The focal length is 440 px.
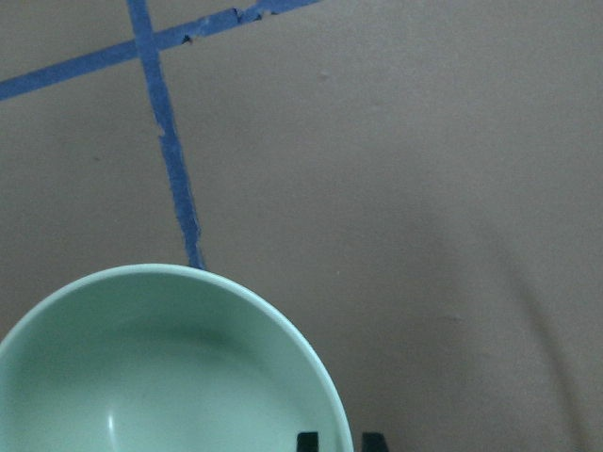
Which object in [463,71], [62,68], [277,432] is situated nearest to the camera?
[277,432]

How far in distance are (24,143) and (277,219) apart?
13.7 cm

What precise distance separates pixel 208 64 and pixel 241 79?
0.02m

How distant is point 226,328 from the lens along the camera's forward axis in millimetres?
183

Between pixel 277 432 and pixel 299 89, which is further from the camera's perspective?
pixel 299 89

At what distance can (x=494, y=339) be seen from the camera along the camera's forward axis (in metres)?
0.19

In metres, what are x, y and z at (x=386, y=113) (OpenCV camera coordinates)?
(0.040, -0.052, 0.205)

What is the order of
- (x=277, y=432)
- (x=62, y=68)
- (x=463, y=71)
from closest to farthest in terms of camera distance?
(x=277, y=432) < (x=463, y=71) < (x=62, y=68)

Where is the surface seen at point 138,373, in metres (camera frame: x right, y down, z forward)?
(-0.072, 0.065, 0.190)

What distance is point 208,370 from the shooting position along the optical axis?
0.624 feet

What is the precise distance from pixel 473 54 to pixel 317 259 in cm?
12.0

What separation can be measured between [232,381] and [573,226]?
0.542 ft

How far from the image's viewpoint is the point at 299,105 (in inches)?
8.25

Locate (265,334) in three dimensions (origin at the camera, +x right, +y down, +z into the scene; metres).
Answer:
(-0.015, 0.045, 0.178)

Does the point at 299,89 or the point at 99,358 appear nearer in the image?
the point at 99,358

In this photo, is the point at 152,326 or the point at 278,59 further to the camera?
the point at 278,59

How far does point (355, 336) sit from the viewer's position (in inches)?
7.86

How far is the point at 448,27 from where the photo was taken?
205mm

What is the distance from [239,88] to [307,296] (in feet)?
0.35

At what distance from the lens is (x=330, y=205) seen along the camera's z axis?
0.672 ft

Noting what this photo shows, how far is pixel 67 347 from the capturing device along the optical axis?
0.18 m

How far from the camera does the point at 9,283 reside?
21.8 cm

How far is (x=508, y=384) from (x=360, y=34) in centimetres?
17.4
